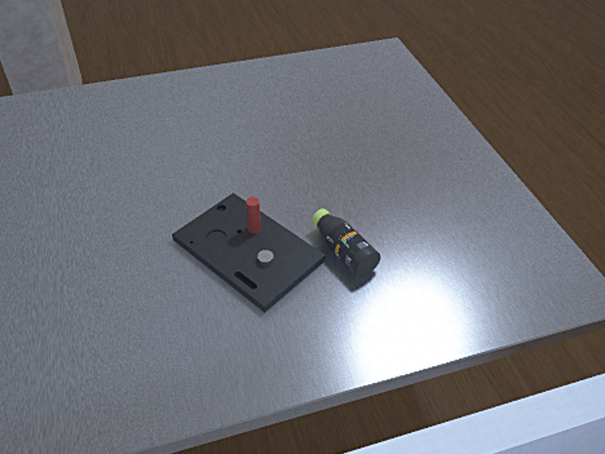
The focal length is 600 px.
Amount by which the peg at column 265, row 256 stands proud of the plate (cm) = 1
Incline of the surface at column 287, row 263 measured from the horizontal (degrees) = 0
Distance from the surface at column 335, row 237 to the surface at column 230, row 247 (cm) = 16
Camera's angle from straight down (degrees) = 44
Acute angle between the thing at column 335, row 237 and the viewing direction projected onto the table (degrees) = 35
